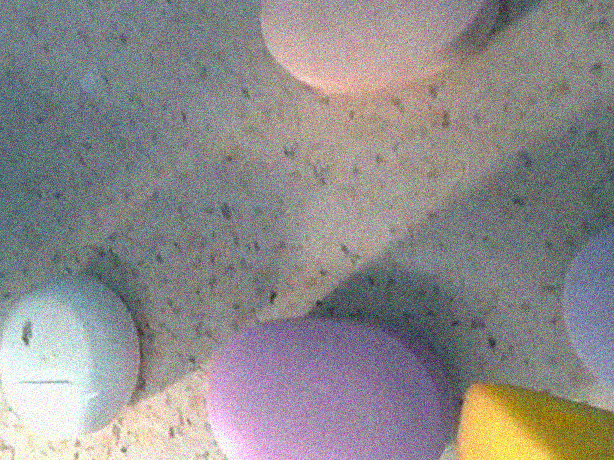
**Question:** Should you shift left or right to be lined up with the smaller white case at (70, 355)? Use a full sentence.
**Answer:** Compared with the jaws, the smaller white case at (70, 355) is off to the left.

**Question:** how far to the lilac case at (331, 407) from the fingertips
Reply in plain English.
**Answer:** Straight-line range from the fingertips to the lilac case at (331, 407): 0.076m.

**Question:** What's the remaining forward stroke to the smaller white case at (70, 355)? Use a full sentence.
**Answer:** Depth-wise, along the approach, the smaller white case at (70, 355) lies in front of the fingers by 0.092m.

